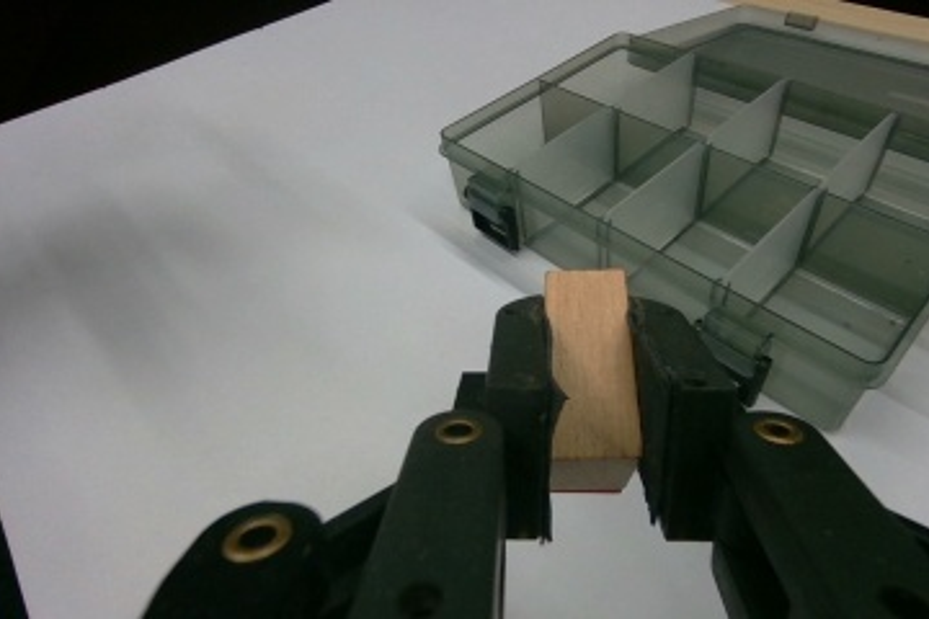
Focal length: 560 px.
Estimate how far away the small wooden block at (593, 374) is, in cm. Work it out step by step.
Actual size ≈ 3.4 cm
Opposite edges: (590, 271), (597, 490)
Apparent size = √((597 − 590)² + (490 − 271)²) = 219 px
Depth = focal length × actual size ÷ apparent size = 560 × 3.4 ÷ 219 = 8.7 cm
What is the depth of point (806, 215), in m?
0.20
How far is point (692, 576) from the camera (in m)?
0.16
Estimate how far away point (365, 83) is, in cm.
38.0
